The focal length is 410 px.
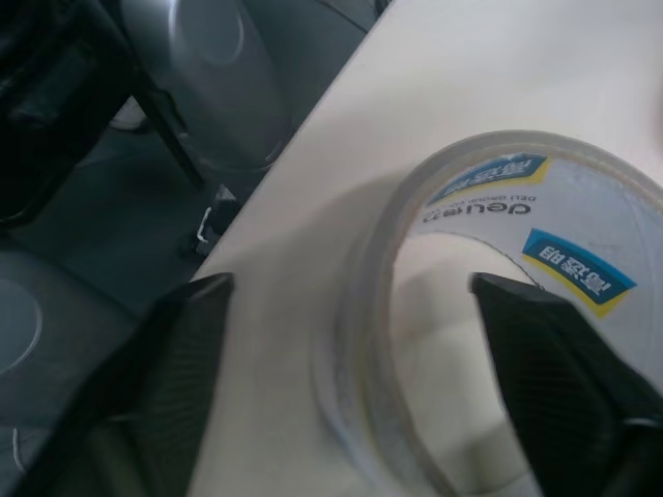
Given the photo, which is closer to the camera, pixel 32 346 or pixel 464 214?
pixel 464 214

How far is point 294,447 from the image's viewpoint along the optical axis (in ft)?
0.318

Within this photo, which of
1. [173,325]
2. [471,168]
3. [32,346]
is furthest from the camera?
[32,346]

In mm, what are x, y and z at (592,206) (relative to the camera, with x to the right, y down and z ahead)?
(72, -11, 110)

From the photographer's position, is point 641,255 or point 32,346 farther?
point 32,346

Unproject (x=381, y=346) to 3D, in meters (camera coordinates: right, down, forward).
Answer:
(0.011, 0.019, 0.078)

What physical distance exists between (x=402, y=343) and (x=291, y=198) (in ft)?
0.177

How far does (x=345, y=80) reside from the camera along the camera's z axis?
148 mm

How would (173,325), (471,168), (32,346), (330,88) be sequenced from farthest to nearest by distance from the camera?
(32,346) → (330,88) → (471,168) → (173,325)

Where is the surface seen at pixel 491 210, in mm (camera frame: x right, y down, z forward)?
(47, -10, 115)

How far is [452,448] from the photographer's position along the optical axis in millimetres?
106

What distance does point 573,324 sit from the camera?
68 millimetres

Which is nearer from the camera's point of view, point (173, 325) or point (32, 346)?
point (173, 325)

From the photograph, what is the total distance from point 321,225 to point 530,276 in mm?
67

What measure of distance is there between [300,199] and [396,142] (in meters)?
0.041

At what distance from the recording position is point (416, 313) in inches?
4.73

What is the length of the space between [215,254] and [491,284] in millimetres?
72

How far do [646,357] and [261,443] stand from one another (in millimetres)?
102

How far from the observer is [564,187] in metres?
0.108

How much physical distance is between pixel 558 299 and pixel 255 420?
2.80 inches

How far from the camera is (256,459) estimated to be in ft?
0.310

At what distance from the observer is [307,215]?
0.407 feet

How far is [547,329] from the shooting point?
0.225 ft
